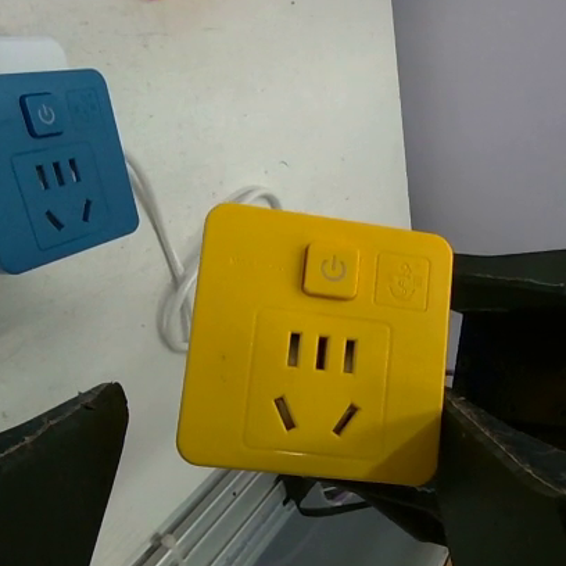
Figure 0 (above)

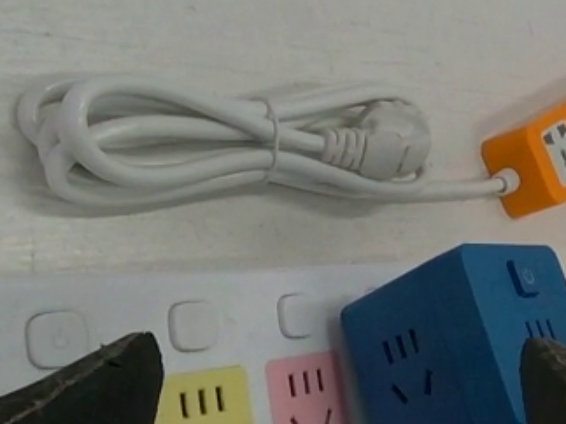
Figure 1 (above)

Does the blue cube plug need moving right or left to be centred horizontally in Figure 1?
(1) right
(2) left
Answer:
2
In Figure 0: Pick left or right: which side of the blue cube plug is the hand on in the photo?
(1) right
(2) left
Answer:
1
